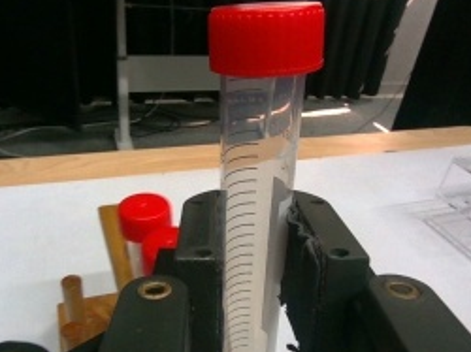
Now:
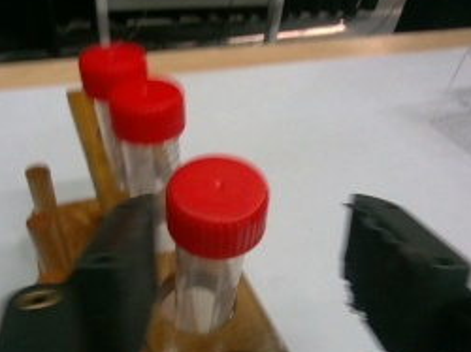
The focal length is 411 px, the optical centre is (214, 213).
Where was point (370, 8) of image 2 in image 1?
[371, 94]
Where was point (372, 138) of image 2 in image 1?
[369, 236]
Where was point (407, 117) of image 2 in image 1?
[403, 215]
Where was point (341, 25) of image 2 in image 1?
[346, 108]
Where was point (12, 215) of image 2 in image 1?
[40, 306]
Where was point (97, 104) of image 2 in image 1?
[131, 240]
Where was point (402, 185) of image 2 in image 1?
hidden
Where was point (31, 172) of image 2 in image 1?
[66, 280]
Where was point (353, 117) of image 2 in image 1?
[352, 215]
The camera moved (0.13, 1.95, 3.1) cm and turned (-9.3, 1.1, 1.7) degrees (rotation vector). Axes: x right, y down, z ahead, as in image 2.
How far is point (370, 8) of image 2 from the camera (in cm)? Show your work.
Match in image 1: (371, 94)
Lens distortion: small
Without the rotation = (371, 94) rotated by (9.3, -1.1, -1.7) degrees = (367, 14)
Parallax in y = 14 − 8 = 6 px, too small to triangulate
Estimated depth ≈ 249.2 cm
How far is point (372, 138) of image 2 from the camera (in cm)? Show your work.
Match in image 1: (369, 236)
Lens distortion: small
Without the rotation = (369, 236) rotated by (9.3, -1.1, -1.7) degrees = (360, 165)
Parallax in y = 165 − 138 = 27 px
Pixels from centre = 165 − 213 = -48 px
Depth = (focal length × move down − pixels from centre × move ahead) / parallax = (411 × 1.95 − (-48) × 3.1) / 27 = (801.45 − (-148.8)) / 27 = 950.25 / 27 = 35.2 cm
